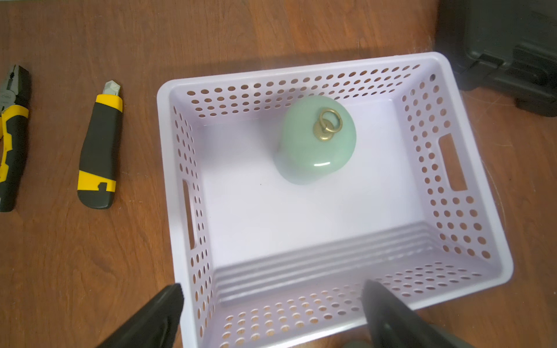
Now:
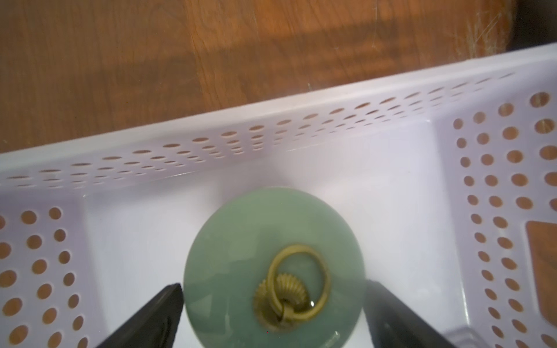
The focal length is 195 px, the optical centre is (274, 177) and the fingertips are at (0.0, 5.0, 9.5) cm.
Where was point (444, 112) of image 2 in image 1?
[397, 93]
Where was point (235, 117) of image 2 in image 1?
[288, 71]
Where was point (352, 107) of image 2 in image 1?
[347, 74]
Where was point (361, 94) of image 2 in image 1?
[350, 65]
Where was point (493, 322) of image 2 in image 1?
[433, 209]
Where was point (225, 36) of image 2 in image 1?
[277, 51]
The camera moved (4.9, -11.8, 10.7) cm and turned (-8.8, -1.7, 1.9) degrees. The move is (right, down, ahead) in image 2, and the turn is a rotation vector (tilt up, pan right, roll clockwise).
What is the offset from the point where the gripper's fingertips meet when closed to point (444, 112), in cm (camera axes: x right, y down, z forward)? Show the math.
Match in image 1: (397, 93)
Lens distortion: small, but non-square pixels can throw off triangulation
Depth ≈ 16.4 cm
Right of the camera ≈ 14.3 cm
Down from the camera ≈ -5.1 cm
From the fingertips = (right, down, depth) - fingertips = (14.3, -5.1, 16.4) - (0.0, 5.0, 9.5) = (14.3, -10.1, 6.9) cm
Would the fingertips close on that exact spot? no
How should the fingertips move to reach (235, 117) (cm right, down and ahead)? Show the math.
Match in image 1: (288, 71)
Lens distortion: small, but non-square pixels can throw off triangulation
Depth ≈ 9.2 cm
Right of the camera ≈ -1.9 cm
Down from the camera ≈ -2.6 cm
From the fingertips = (right, down, depth) - fingertips = (-1.9, -2.6, 9.2) - (0.0, 5.0, 9.5) = (-1.9, -7.6, -0.3) cm
Would the fingertips close on that exact spot? no
